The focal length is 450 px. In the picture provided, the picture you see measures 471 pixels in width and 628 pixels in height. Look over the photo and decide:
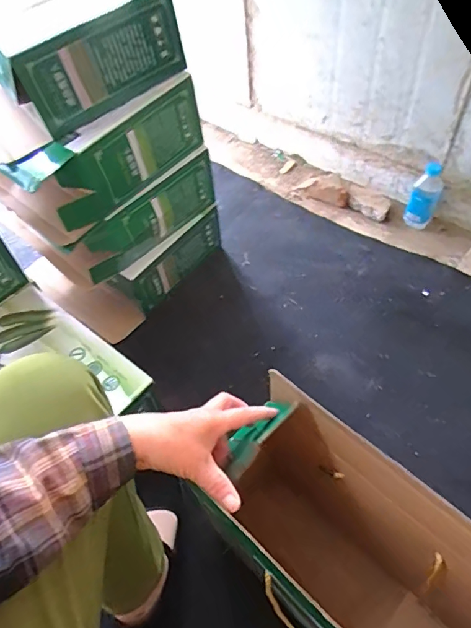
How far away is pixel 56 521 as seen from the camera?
35.0 centimetres

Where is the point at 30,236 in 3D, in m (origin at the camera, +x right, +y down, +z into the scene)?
(-0.488, -0.185, 1.071)

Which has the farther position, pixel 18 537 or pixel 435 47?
pixel 435 47

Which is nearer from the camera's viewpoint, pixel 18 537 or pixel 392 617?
pixel 18 537

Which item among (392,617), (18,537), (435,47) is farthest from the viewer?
(435,47)

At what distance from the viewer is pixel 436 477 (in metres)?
0.755

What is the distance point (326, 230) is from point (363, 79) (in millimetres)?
356

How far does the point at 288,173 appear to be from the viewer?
1320 millimetres

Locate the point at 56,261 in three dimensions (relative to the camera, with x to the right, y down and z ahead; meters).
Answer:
(-0.400, -0.117, 1.011)

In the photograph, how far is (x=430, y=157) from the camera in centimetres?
106.7

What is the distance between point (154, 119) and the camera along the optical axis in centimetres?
78.9

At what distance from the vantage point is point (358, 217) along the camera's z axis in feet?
3.874

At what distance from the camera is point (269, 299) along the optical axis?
1.026m

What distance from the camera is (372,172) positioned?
120.0 centimetres

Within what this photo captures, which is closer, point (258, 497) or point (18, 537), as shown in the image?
point (18, 537)

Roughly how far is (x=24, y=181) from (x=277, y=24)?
0.781m

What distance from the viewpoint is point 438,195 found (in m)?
1.078

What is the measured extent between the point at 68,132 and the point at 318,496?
2.348 ft

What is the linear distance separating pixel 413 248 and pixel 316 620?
2.847 ft

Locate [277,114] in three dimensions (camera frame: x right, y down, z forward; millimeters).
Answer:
(122, -574, 1301)

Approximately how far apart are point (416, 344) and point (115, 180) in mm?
657

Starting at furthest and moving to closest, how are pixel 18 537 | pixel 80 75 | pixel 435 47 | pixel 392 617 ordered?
pixel 435 47, pixel 80 75, pixel 392 617, pixel 18 537

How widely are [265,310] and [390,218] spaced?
43.7 cm
